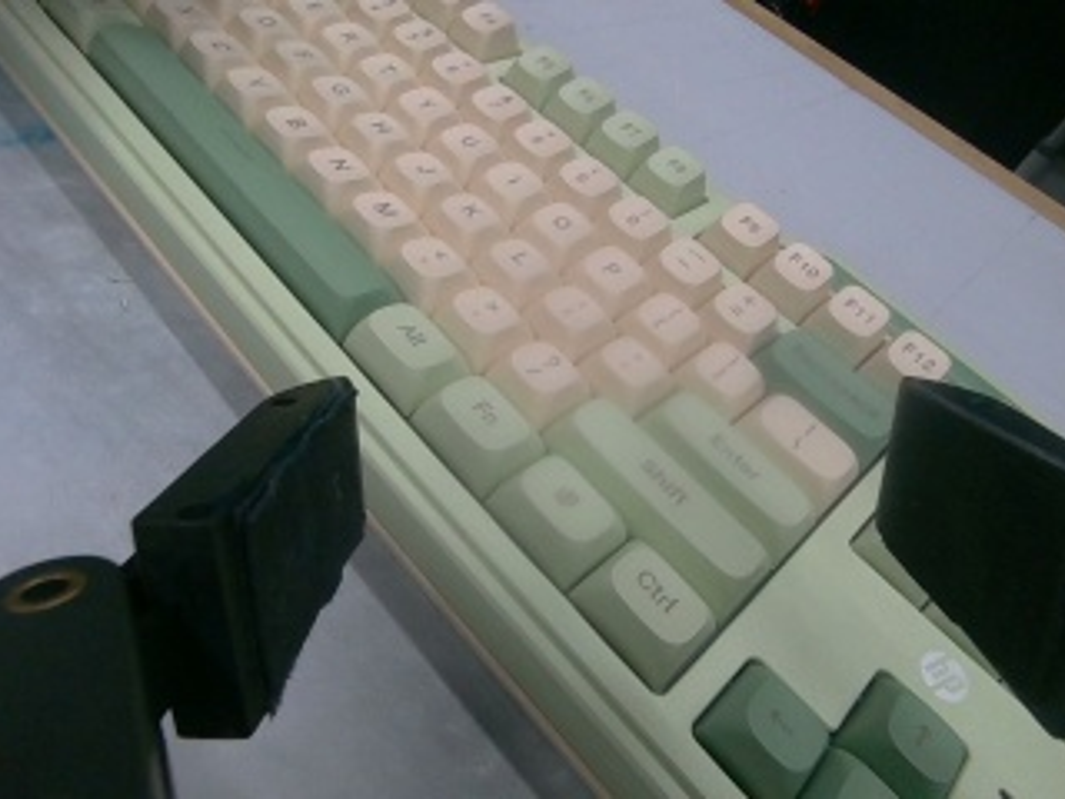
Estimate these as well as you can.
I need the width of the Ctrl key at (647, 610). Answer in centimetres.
2.2 cm.
